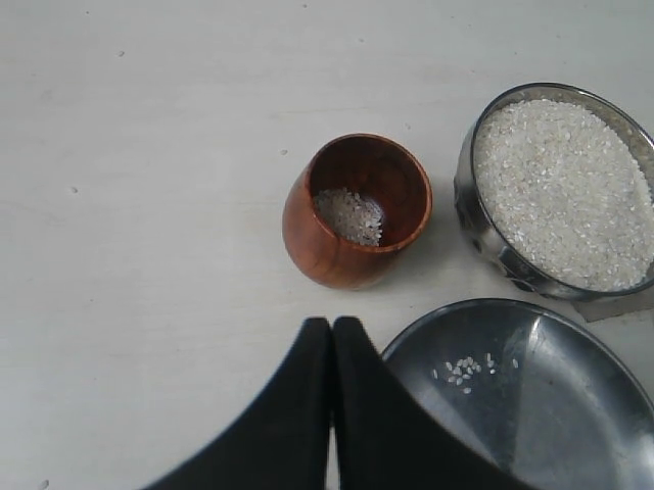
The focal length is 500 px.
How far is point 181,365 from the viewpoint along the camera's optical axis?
27.1 centimetres

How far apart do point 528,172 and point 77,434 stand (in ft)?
0.932

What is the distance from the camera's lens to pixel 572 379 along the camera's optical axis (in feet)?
1.024

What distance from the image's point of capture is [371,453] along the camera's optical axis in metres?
0.065

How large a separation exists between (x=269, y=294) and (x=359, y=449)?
23.3cm

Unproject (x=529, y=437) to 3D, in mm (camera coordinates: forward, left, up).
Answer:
(297, -119, -126)

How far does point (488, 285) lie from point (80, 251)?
0.249m

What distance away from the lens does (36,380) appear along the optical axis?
0.254 m

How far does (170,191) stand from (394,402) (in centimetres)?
25.6

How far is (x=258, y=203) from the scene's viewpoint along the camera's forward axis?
317 mm

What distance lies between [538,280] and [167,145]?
0.765 feet

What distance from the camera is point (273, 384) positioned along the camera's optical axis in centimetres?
8.6

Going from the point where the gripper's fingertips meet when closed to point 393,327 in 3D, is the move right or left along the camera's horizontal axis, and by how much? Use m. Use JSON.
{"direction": "right", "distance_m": 0.040}

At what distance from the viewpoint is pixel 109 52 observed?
1.105 ft

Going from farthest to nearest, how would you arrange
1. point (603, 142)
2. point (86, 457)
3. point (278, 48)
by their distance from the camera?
point (278, 48)
point (603, 142)
point (86, 457)

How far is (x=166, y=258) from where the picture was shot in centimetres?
29.2

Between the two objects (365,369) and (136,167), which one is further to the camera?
(136,167)

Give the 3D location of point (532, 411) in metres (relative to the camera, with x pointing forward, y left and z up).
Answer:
(0.303, -0.124, -0.113)

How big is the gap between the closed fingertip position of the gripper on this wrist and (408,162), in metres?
0.162

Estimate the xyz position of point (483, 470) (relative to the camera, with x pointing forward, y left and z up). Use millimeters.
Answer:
(62, -19, -30)

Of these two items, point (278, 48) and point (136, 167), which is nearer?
point (136, 167)

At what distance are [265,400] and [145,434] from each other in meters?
0.208

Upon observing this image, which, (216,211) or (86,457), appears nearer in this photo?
(86,457)

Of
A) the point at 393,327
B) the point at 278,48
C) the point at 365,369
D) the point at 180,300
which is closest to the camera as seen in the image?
the point at 365,369

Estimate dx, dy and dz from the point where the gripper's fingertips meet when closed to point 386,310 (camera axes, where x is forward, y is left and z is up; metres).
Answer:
(0.188, -0.036, -0.023)

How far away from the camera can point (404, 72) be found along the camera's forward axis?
15.22 inches

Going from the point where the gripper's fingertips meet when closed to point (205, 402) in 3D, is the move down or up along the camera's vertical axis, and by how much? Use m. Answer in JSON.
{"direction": "down", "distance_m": 0.064}
